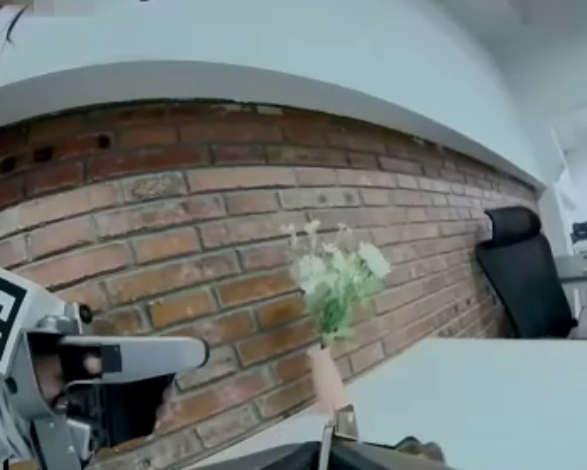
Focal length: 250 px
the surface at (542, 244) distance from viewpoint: 88.4 cm
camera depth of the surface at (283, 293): 51.1 cm
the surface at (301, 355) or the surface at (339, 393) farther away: The surface at (301, 355)
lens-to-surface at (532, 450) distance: 14.0 cm
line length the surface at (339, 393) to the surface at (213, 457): 26.4 cm
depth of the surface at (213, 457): 33.5 cm
